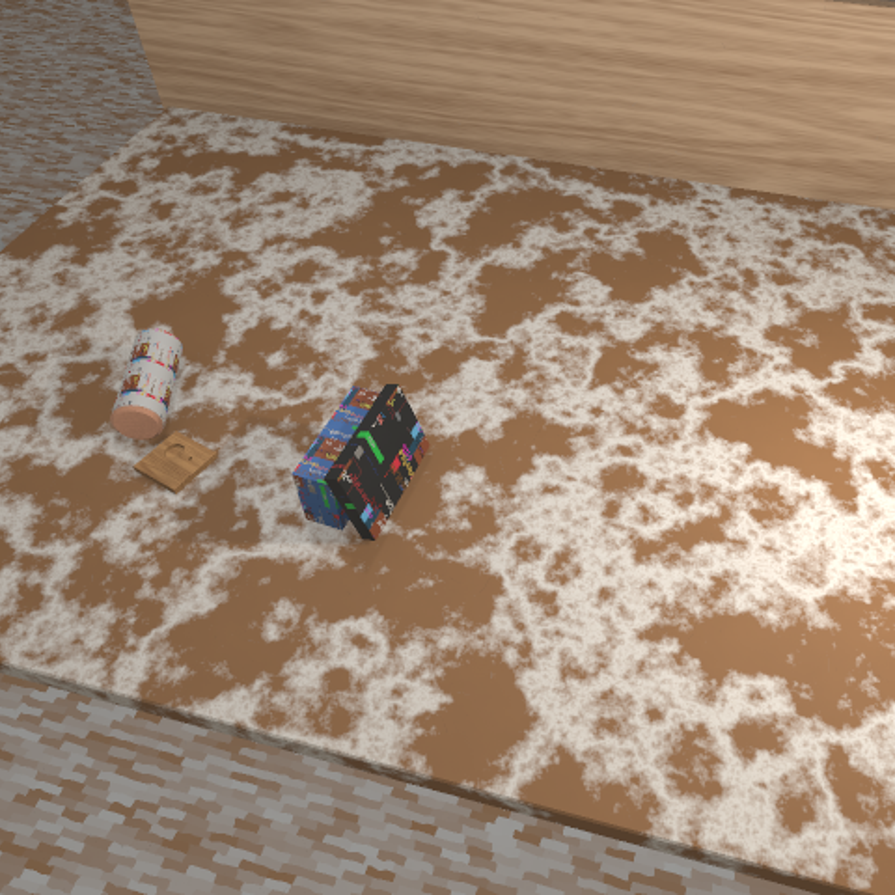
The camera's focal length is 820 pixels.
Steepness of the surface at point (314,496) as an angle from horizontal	90 degrees
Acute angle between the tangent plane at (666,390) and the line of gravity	90 degrees
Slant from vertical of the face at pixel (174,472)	89 degrees
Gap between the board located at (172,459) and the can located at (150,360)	1.0 centimetres
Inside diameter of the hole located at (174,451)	2.2 centimetres
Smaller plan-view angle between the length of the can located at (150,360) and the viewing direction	1 degree
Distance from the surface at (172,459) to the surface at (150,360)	12.4 centimetres
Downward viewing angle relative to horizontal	48 degrees
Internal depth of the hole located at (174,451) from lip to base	0.5 centimetres
